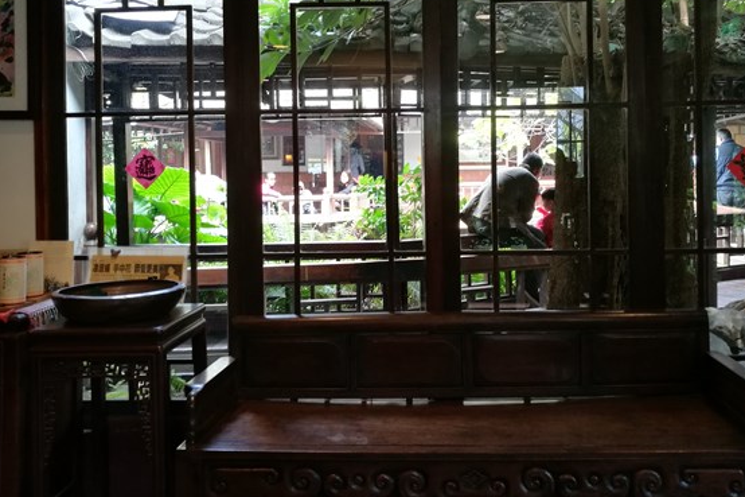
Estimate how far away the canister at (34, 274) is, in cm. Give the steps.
Endpoints: (34, 250), (36, 297)
True size ~ 16.6 cm
Size in pixels = sqrt((36 - 34)**2 + (297 - 250)**2) = 47 px
Focal length ~ 760 px
Depth = focal length * true size / size in pixels = 760 * 16.6 / 47 = 268.4 cm
